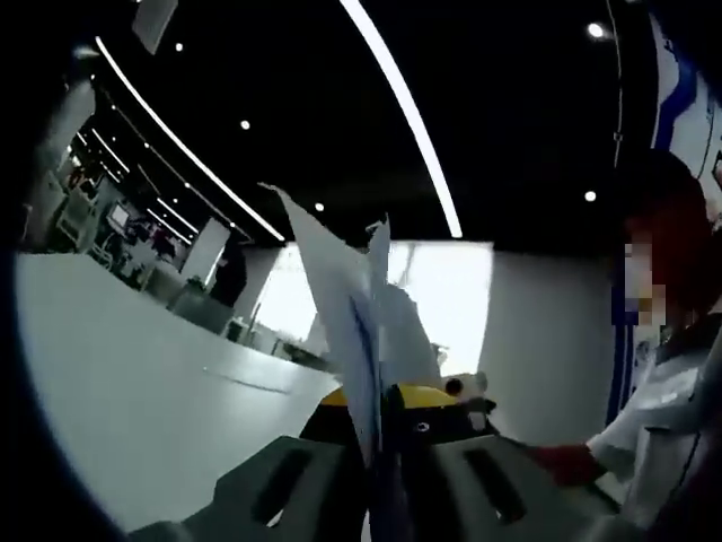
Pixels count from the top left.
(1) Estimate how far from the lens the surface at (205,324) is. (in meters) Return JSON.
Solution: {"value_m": 0.94}
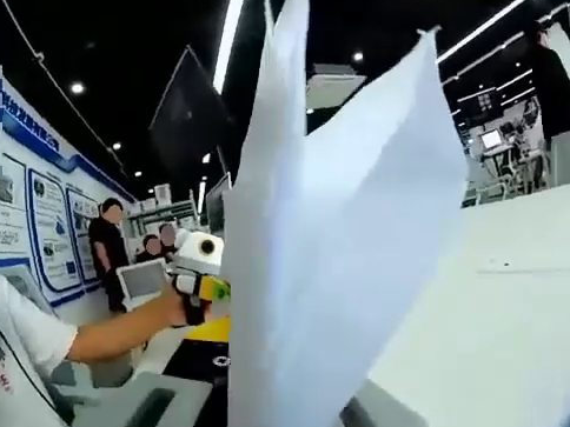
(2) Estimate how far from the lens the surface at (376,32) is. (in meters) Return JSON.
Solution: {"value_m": 2.51}
